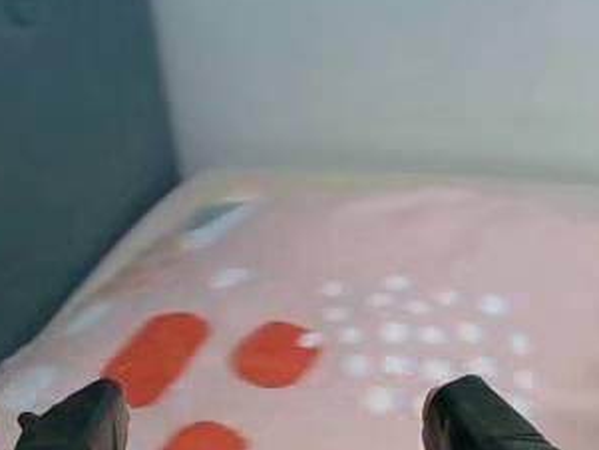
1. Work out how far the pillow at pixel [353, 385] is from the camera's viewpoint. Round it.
38 centimetres
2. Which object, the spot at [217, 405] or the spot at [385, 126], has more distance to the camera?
the spot at [385, 126]
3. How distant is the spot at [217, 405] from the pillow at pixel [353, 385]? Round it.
6 centimetres
